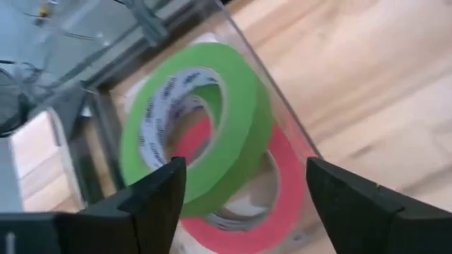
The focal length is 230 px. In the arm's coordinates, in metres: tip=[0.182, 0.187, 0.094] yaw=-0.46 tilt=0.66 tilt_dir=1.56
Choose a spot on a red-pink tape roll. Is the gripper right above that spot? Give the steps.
Red-pink tape roll: pixel (256, 240)
Spot straight below the gripper: (276, 176)
Gap right in the picture ≈ -0.015 m
Gap up in the picture ≈ -0.050 m
Picture right, in the arm's axes = (cos(yaw), sin(yaw)) = (cos(-0.46), sin(-0.46)) = (0.896, -0.444)
Picture up, in the arm's axes = (-sin(yaw), cos(yaw)) = (0.444, 0.896)
Move = gap right · picture right + gap up · picture up = -0.015 · (0.896, -0.444) + (-0.050) · (0.444, 0.896) = (-0.036, -0.038) m
New position = tip + move = (0.182, 0.187) + (-0.036, -0.038) = (0.146, 0.149) m
Distance to move = √((-0.036)² + (-0.038)²) = 0.052 m
Lined up (within 0.02 m)? 0.052 ≥ 0.02, so no
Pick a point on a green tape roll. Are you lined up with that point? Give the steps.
Green tape roll: pixel (207, 73)
Spot straight below the gripper: (276, 176)
Gap right in the picture ≈ -0.036 m
Gap up in the picture ≈ 0.071 m
Picture right, in the arm's axes = (cos(yaw), sin(yaw)) = (cos(-0.46), sin(-0.46)) = (0.896, -0.444)
Picture up, in the arm's axes = (-sin(yaw), cos(yaw)) = (0.444, 0.896)
Move = gap right · picture right + gap up · picture up = -0.036 · (0.896, -0.444) + 0.071 · (0.444, 0.896) = (-0.001, 0.080) m
New position = tip + move = (0.182, 0.187) + (-0.001, 0.080) = (0.181, 0.267) m
Distance to move = √((-0.001)² + 0.080²) = 0.080 m
Lined up (within 0.02 m)? 0.080 ≥ 0.02, so no
